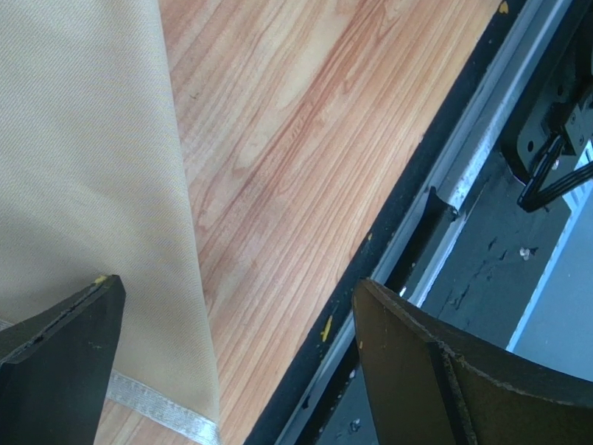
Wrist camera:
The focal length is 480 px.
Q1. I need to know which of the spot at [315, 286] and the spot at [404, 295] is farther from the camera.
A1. spot at [404, 295]

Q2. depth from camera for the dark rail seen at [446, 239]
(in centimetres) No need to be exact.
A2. 26

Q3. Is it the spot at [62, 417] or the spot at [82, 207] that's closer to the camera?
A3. spot at [62, 417]

